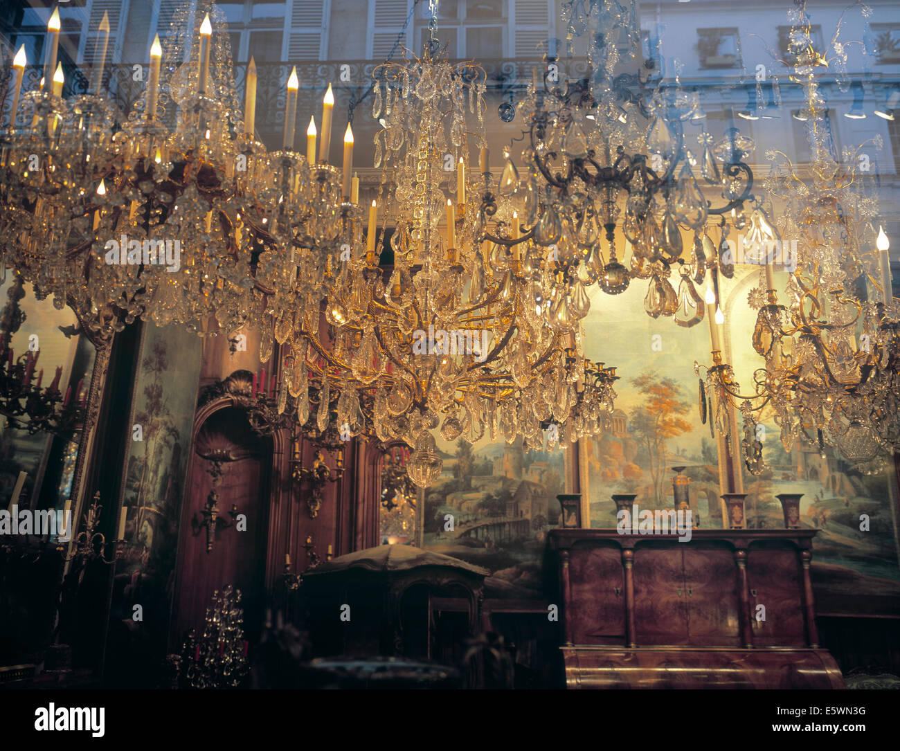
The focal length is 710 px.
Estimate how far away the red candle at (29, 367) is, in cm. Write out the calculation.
Edge pixels: (30, 351), (25, 384)
Real span ≈ 19.3 cm
Span in the image = √((30 − 25)² + (384 − 351)²) = 33 px
Depth = focal length × real span ÷ span in the image = 710 × 19.3 ÷ 33 = 415.2 cm
